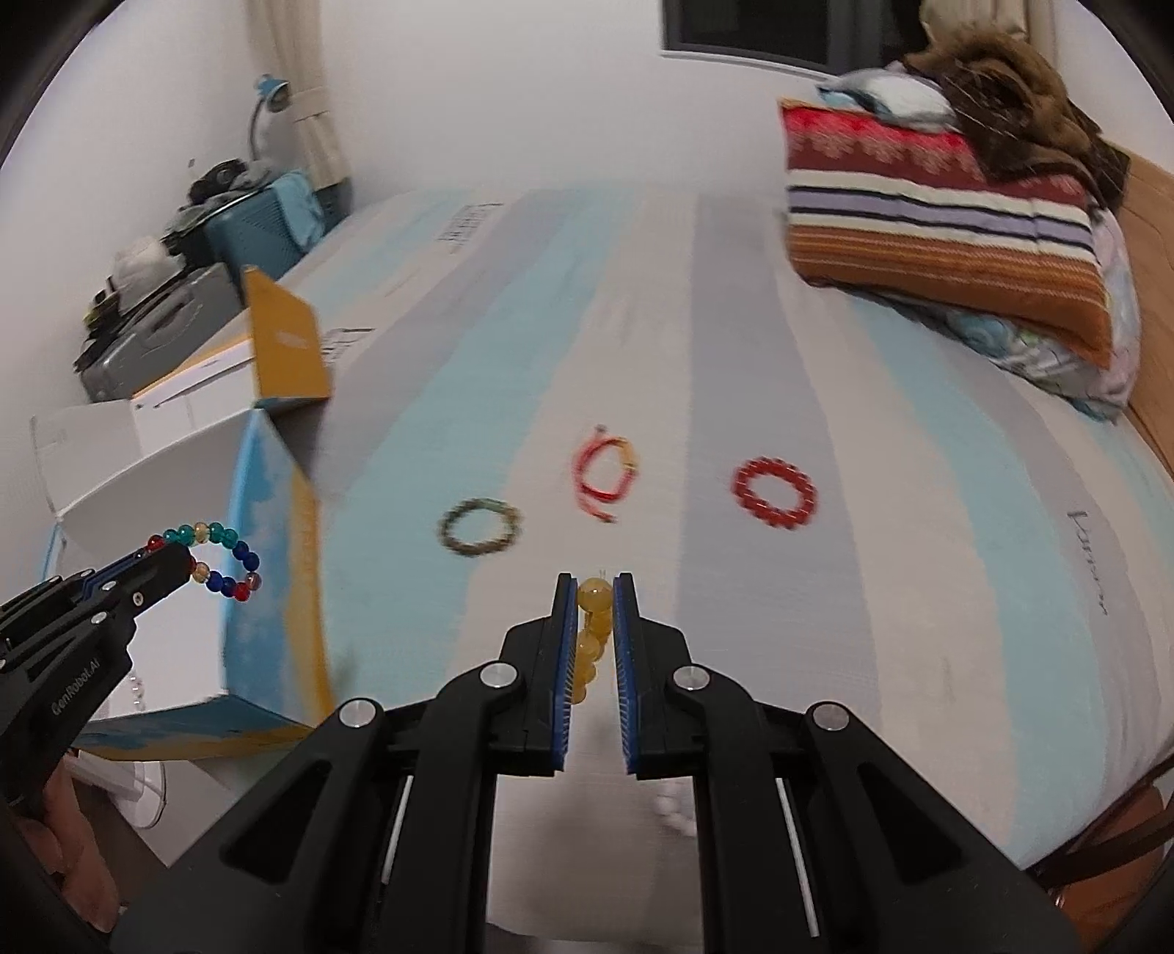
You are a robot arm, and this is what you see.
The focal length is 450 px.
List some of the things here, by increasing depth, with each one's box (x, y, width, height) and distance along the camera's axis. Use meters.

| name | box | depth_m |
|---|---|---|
| red bead bracelet | [731, 457, 86, 72] | 0.354 |
| red string bracelet | [573, 425, 65, 98] | 0.365 |

